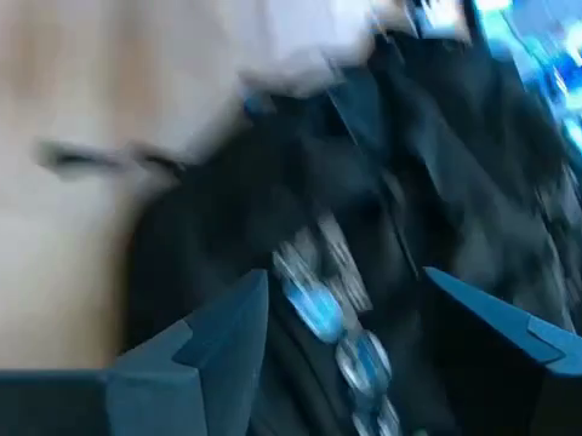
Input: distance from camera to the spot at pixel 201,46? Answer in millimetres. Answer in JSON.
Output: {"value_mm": 279}
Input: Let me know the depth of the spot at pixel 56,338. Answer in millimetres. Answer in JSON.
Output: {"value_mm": 185}
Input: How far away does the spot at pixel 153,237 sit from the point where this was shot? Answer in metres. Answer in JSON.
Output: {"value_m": 0.216}
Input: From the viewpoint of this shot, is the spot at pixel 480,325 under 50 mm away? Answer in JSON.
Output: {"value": false}
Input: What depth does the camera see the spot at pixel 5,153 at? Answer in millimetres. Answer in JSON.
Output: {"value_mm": 190}
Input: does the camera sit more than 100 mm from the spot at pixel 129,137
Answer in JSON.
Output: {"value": true}
